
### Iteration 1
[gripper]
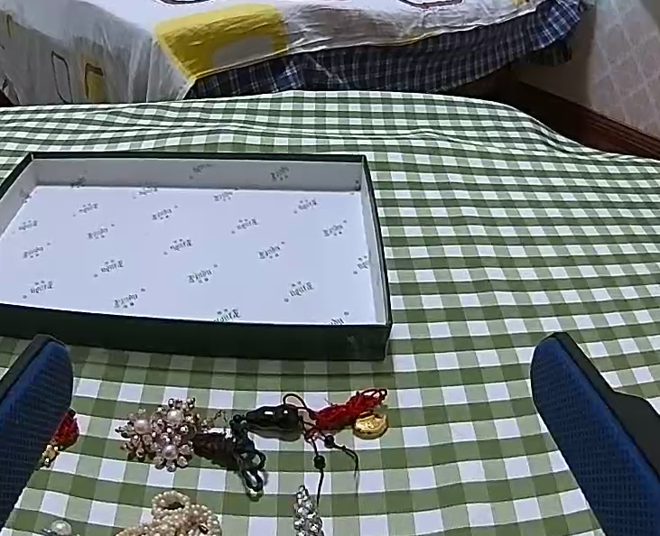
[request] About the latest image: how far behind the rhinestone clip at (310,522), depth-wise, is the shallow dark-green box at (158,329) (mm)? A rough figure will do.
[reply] 70 millimetres more distance.
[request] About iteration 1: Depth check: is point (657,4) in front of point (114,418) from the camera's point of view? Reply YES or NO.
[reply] NO

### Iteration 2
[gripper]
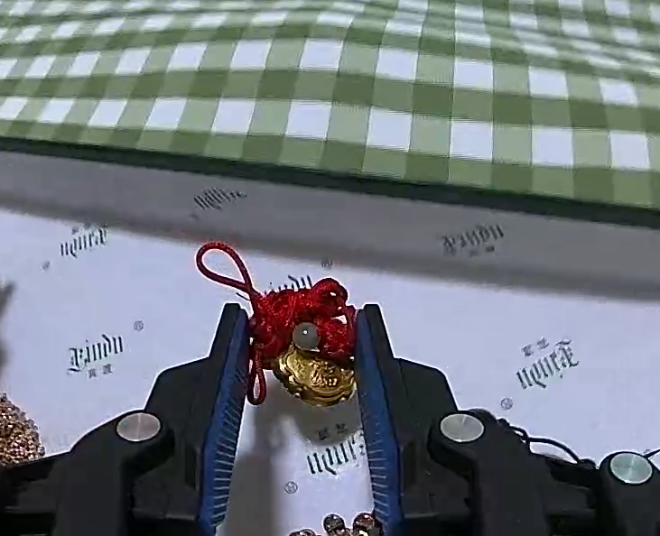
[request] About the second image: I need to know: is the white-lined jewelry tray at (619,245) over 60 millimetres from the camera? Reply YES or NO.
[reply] YES
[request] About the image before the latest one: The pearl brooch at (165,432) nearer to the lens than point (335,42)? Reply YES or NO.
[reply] YES
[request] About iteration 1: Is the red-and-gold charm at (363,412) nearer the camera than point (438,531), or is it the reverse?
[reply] That would be point (438,531).
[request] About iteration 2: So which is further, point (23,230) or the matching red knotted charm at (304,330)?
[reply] It would be point (23,230).
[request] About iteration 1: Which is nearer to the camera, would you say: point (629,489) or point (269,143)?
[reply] Looks like point (629,489).
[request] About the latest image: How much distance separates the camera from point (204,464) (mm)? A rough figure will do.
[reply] Approximately 77 millimetres.
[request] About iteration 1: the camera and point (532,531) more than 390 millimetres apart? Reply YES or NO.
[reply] NO
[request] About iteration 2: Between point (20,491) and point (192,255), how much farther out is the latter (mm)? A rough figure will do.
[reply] Around 101 millimetres, I think.
